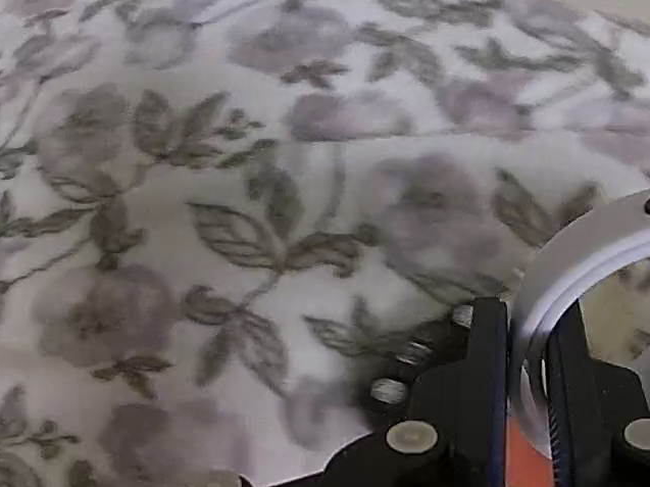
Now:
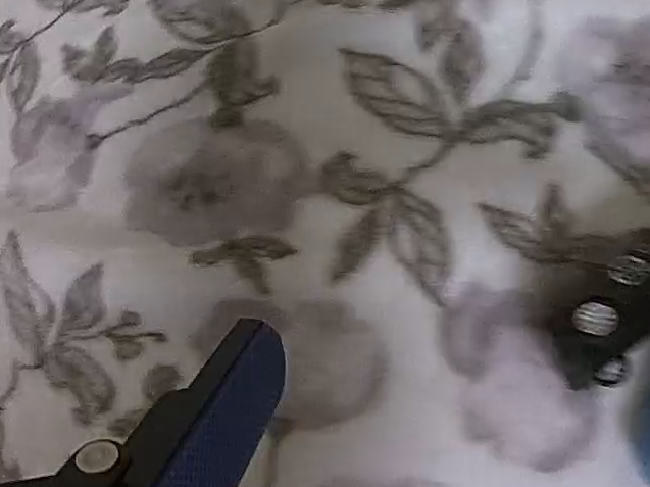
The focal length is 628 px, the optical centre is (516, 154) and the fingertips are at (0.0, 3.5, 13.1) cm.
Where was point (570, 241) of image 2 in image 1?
[376, 339]
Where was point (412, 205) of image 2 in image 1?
[254, 322]
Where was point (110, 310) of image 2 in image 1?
[33, 421]
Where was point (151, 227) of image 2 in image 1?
[58, 352]
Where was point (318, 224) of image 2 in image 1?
[185, 342]
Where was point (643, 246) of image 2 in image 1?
[422, 334]
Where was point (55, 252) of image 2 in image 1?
out of view
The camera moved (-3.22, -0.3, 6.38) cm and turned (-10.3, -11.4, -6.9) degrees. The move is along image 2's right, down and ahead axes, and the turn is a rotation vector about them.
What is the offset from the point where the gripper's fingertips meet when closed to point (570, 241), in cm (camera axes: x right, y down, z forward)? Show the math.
Same point in image 1: (376, 339)
Lens distortion: too large to triangulate
Depth ≈ 21.3 cm
Right of the camera = (x - centre x) · depth / focal length = (570 - 516) · 21.3 / 628 = 1.8 cm
Down from the camera = (y - centre y) · depth / focal length = (241 - 154) · 21.3 / 628 = 3.0 cm
From the fingertips = (right, down, depth) - fingertips = (1.8, 3.0, 21.3) - (0.0, 3.5, 13.1) = (1.8, -0.5, 8.2) cm
Is that point where the fingertips would close? no
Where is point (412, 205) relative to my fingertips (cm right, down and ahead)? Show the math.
Same point in image 1: (254, 322)
Lens distortion: too large to triangulate
Depth ≈ 21.5 cm
Right of the camera = (x - centre x) · depth / focal length = (412 - 516) · 21.5 / 628 = -3.6 cm
Down from the camera = (y - centre y) · depth / focal length = (205 - 154) · 21.5 / 628 = 1.7 cm
From the fingertips = (right, down, depth) - fingertips = (-3.6, 1.7, 21.5) - (0.0, 3.5, 13.1) = (-3.6, -1.8, 8.4) cm
Is that point where the fingertips would close? no
